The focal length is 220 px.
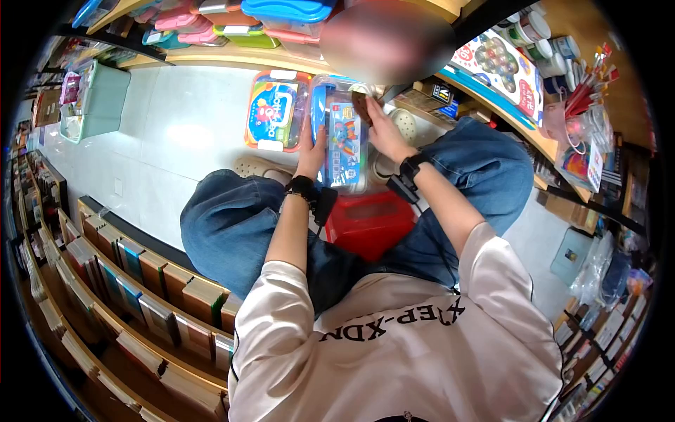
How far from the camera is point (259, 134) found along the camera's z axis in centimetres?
57.3

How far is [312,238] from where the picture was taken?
400 mm

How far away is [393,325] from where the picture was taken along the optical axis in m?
0.252

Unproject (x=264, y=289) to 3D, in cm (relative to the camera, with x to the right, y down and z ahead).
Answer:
(-9.3, 11.1, 26.5)

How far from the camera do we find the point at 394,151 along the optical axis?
0.385 metres

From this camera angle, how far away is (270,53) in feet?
1.725

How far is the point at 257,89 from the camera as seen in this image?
0.527 m

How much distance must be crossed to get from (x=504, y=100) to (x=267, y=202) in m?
0.525

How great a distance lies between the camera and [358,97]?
16.05 inches

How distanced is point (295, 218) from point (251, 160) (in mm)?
421

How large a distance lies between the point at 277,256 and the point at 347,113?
318 millimetres

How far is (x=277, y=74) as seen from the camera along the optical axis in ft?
1.708

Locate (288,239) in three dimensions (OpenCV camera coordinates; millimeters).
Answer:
(-68, 50, 324)

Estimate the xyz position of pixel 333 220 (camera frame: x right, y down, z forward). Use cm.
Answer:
(0.1, 3.8, 60.1)

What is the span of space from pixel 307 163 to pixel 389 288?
0.271 metres

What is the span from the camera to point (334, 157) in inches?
17.52
